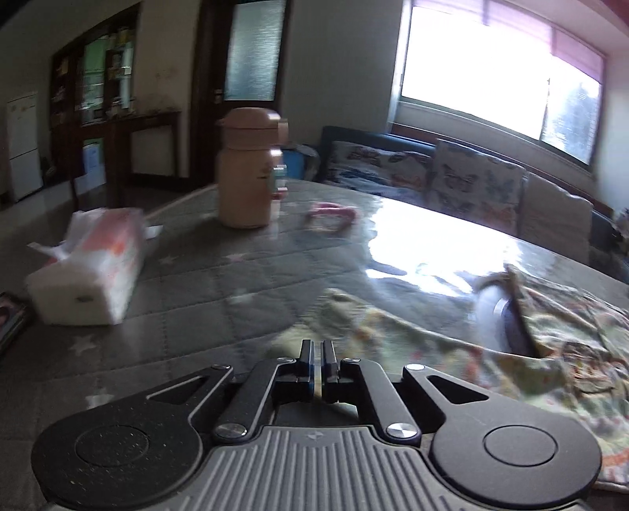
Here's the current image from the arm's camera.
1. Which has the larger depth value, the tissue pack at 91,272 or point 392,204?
Point 392,204
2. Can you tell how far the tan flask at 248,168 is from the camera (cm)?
32.9 centimeters
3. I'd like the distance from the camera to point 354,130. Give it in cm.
167.4 centimeters
